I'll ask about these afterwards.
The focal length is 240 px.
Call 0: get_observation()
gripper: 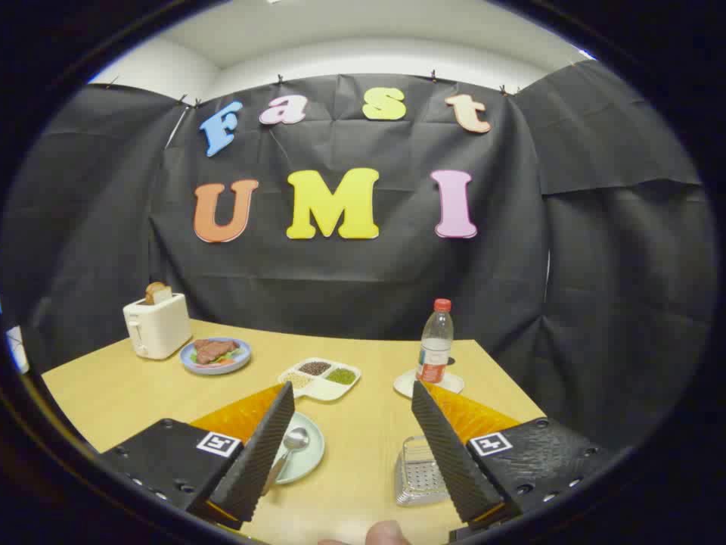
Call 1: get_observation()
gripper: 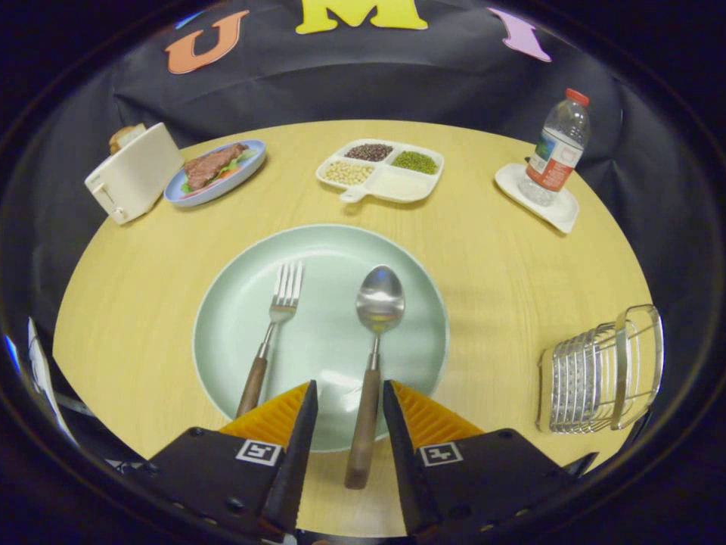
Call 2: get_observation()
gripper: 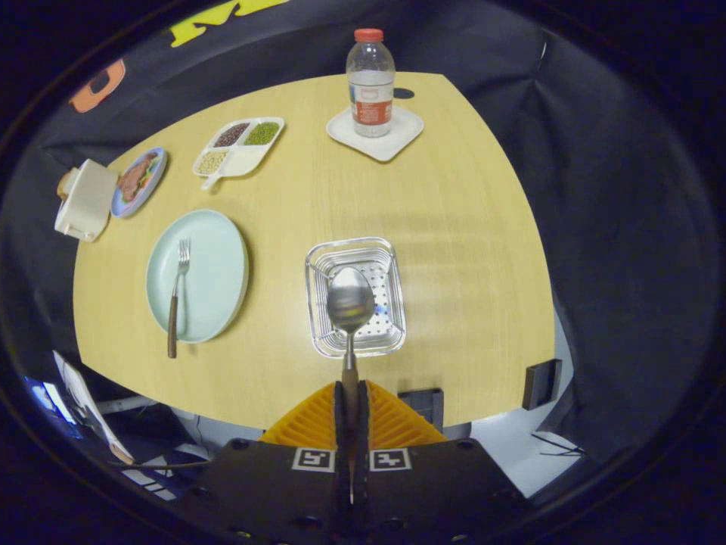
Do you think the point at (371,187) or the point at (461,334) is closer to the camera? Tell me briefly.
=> It looks like the point at (461,334) is nearer.
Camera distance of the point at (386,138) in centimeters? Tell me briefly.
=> I'd estimate 33.5 cm.
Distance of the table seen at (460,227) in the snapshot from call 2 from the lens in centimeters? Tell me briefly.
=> Close to 30.6 cm.
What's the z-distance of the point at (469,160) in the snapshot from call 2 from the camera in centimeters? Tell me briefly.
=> Approximately 32.9 cm.
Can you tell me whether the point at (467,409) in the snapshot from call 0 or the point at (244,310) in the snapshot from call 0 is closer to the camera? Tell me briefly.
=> The nearer one is the point at (467,409) in the snapshot from call 0.
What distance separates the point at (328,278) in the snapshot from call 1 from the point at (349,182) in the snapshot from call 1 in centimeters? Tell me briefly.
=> Roughly 15.9 cm in a straight line.
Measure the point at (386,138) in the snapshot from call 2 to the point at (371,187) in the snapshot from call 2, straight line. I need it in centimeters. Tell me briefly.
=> It's about 11.4 cm.
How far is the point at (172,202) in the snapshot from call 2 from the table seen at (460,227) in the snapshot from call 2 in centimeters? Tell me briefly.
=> Around 50.1 cm, point to point.
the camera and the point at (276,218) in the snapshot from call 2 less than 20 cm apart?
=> no
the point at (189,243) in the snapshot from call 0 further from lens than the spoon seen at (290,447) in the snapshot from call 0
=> yes
